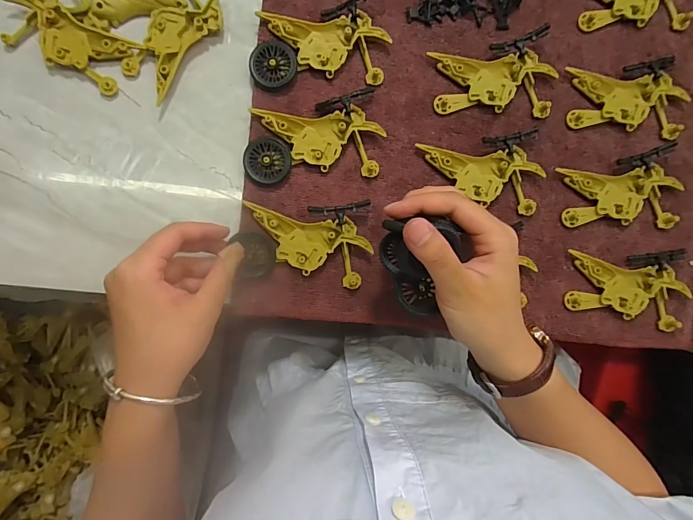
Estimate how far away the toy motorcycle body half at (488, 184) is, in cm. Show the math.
Edge pixels: (414, 145), (546, 177)
Real span ≈ 11.2 cm
Apparent span = sqrt((546 - 414)^2 + (177 - 145)^2) = 136 px
Focal length ≈ 390 px
Distance from the camera = focal length * real span / apparent span = 390 * 11.2 / 136 = 32.1 cm
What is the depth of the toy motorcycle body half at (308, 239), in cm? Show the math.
Edge pixels: (243, 204), (370, 243)
Real span ≈ 10.7 cm
Apparent span = sqrt((370 - 243)^2 + (243 - 204)^2) = 133 px
Distance from the camera = focal length * real span / apparent span = 390 * 10.7 / 133 = 31.4 cm
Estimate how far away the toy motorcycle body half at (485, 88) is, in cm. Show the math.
Edge pixels: (439, 70), (556, 70)
Real span ≈ 9.7 cm
Apparent span = 556 - 439 = 117 px
Distance from the camera = focal length * real span / apparent span = 390 * 9.7 / 117 = 32.3 cm
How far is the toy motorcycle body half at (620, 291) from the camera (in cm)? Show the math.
Edge pixels: (564, 304), (682, 324)
Real span ≈ 10.2 cm
Apparent span = sqrt((682 - 564)^2 + (324 - 304)^2) = 120 px
Distance from the camera = focal length * real span / apparent span = 390 * 10.2 / 120 = 33.1 cm
